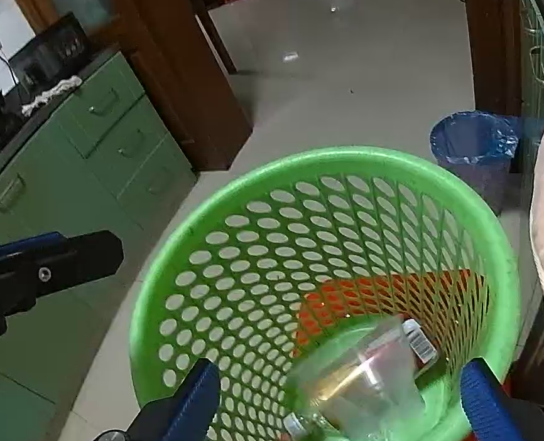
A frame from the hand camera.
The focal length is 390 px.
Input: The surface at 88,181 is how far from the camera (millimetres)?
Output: ~1284 millimetres.
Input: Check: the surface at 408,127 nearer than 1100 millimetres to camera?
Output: No.
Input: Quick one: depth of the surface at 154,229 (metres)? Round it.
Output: ~1.57 metres.
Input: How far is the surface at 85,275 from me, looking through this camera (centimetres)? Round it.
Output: ~14 centimetres.
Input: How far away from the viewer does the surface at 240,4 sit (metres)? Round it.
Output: ~4.36 metres.
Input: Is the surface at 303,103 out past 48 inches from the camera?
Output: Yes.
